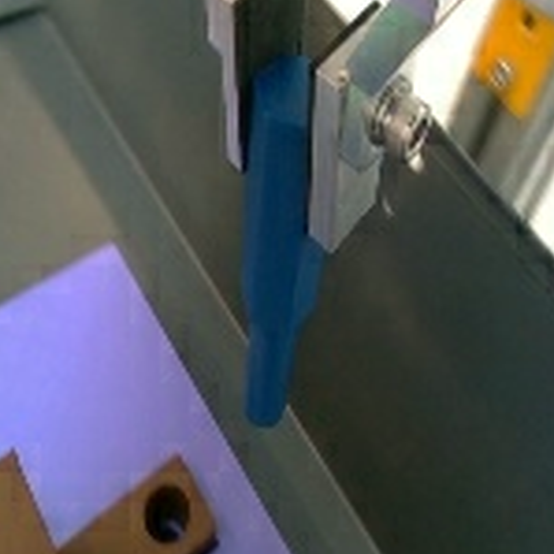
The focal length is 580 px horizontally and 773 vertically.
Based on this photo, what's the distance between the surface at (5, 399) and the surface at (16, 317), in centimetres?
3.3
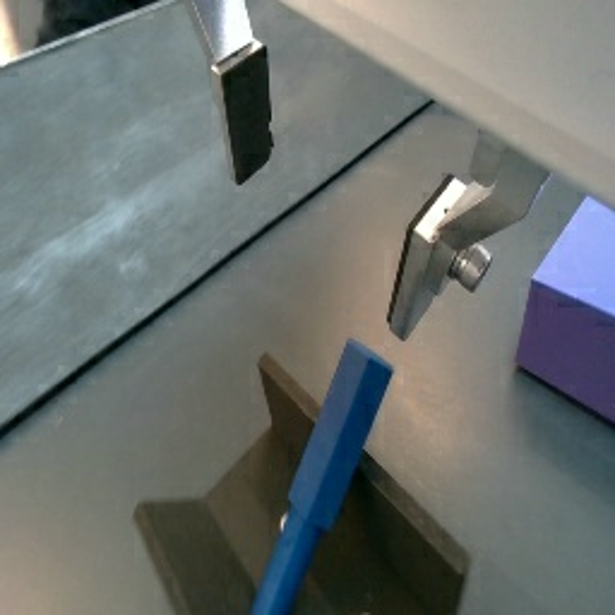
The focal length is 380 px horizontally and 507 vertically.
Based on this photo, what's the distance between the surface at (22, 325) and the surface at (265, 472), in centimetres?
21.1
